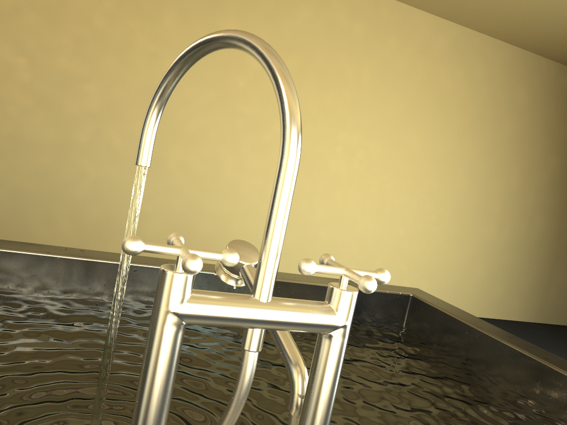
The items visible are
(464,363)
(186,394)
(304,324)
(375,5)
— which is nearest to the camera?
(304,324)

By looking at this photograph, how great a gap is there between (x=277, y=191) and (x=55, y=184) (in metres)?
3.36

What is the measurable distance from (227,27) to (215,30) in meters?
0.10

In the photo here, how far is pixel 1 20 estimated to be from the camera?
3155mm

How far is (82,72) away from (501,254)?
4180mm

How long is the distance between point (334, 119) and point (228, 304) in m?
3.79

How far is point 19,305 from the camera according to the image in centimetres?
116

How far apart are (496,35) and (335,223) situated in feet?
7.49

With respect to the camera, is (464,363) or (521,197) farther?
(521,197)

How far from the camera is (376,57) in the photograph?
4160 millimetres

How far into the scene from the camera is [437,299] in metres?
1.66

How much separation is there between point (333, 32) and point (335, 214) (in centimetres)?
150

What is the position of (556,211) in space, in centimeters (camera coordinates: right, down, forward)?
(288, 7, 517)

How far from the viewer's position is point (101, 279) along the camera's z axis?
1295 millimetres

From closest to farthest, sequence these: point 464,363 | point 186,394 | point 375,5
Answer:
point 186,394
point 464,363
point 375,5

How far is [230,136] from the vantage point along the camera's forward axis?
380 centimetres

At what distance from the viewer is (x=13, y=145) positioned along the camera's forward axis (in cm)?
328

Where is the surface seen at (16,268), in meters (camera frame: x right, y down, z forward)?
(-0.66, 0.16, 1.22)

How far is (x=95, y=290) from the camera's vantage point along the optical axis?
1292 mm

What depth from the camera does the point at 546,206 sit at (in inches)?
201

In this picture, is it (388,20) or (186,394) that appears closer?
(186,394)

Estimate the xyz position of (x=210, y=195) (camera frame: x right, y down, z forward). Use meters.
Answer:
(-0.57, -0.08, 3.81)

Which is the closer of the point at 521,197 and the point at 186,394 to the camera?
the point at 186,394
